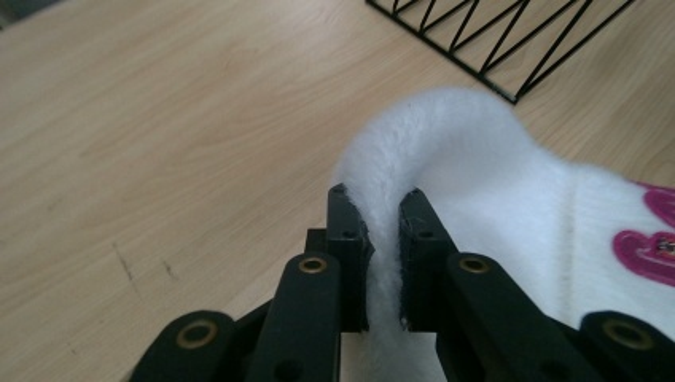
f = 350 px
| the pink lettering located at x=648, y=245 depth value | 0.16 meters |
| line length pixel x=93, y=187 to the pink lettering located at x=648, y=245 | 0.32 meters |
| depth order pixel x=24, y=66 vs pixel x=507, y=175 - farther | Pixel x=24, y=66 |
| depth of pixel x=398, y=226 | 0.09 meters |
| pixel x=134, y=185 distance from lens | 0.23 meters |
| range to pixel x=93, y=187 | 0.24 meters |
